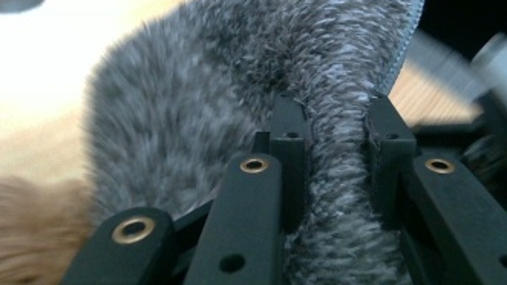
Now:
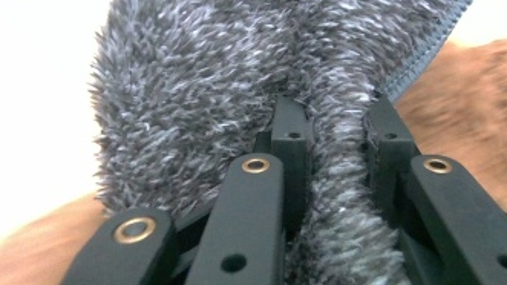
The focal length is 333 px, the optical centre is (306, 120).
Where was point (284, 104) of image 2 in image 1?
moved
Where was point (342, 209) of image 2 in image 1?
moved
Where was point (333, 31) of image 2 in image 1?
moved
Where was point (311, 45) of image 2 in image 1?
moved
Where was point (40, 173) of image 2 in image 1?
out of view
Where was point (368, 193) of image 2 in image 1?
moved
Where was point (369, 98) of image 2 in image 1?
moved
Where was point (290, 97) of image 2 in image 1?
moved
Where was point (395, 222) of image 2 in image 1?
on the gripper
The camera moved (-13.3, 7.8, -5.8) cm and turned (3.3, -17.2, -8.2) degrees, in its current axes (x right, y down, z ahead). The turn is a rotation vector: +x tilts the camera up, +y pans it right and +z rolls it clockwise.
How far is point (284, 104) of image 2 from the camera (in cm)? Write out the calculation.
In image 1: it moved, so can't triangulate
Estimated depth ≈ 10.5 cm
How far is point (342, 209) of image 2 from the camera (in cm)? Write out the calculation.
In image 1: it moved, so can't triangulate
Estimated depth ≈ 8.6 cm
